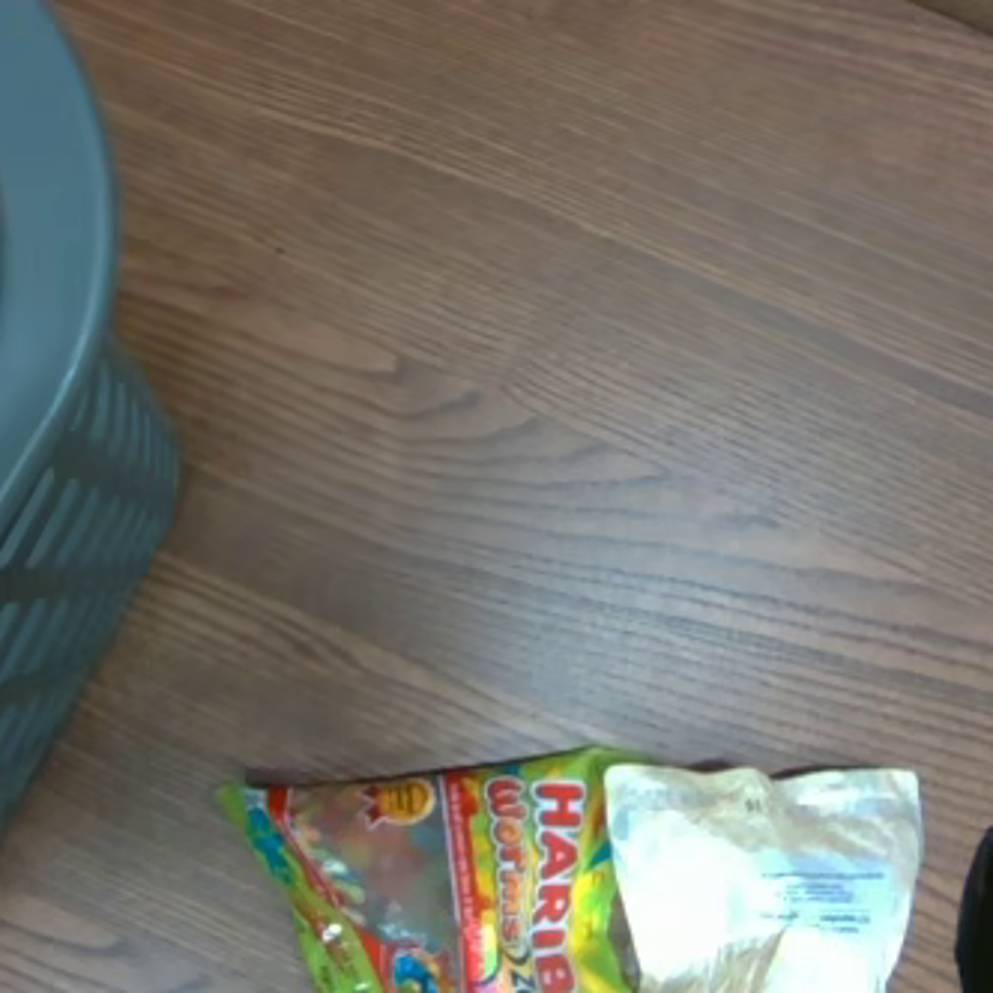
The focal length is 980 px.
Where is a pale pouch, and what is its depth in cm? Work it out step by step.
Location: (767, 865)
Edge pixels: (629, 921), (904, 921)
Apparent span = 904 - 629 = 275 px
True span: about 10.9 cm
Depth = focal length * true span / apparent span = 980 * 10.9 / 275 = 38.8 cm
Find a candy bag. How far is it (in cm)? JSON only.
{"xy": [441, 868], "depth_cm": 39.2}
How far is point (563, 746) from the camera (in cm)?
43.2
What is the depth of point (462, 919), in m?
0.375
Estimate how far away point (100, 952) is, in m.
0.423
